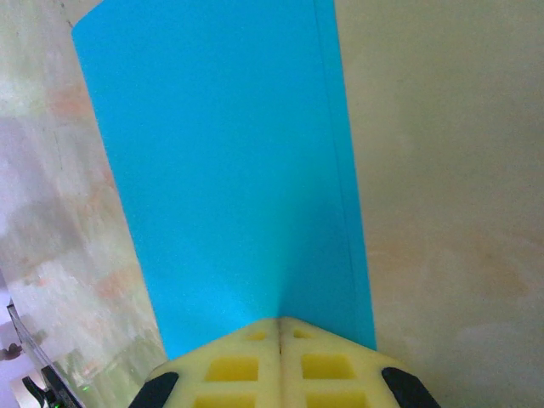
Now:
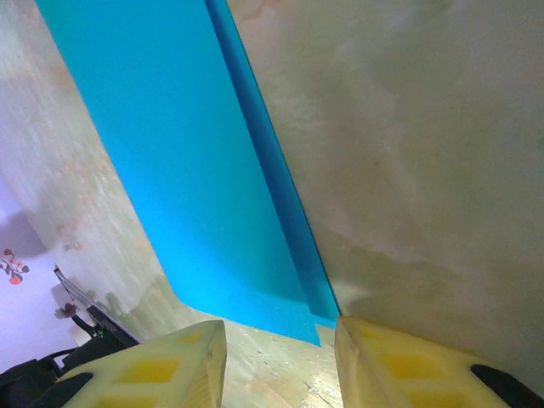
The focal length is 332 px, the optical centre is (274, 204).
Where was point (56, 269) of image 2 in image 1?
[10, 305]
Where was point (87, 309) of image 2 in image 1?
[42, 369]
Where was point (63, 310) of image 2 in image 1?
[6, 351]
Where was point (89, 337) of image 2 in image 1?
[37, 404]
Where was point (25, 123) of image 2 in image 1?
[51, 222]
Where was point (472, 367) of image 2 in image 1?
on the gripper
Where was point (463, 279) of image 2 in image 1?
out of view
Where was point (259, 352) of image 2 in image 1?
out of view
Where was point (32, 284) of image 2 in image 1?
out of view
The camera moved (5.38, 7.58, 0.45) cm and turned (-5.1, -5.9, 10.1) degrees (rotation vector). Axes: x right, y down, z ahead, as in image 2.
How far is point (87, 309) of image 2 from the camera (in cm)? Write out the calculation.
Match in image 1: (42, 369)
Lens distortion: small
With the camera's turn undone = (42, 369) rotated by (5.1, 5.9, -10.1) degrees = (124, 357)
Disparity in y = 357 − 309 = 48 px
Pixels from centre = 357 − 204 = 153 px
Depth = (focal length × move down − pixels from centre × move ahead) / disparity = (332 × 7.58 − 153 × 0.45) / 48 = (2516.56 − 68.85) / 48 = 2447.71 / 48 = 51.0 cm
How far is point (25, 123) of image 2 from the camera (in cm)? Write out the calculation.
Match in image 1: (51, 222)
Lens distortion: small
With the camera's turn undone = (51, 222) rotated by (5.1, 5.9, -10.1) degrees = (102, 226)
Disparity in y = 226 − 123 = 103 px
Pixels from centre = 226 − 204 = 22 px
Depth = (focal length × move down − pixels from centre × move ahead) / disparity = (332 × 7.58 − 22 × 0.45) / 103 = (2516.56 − 9.9) / 103 = 2506.66 / 103 = 24.3 cm
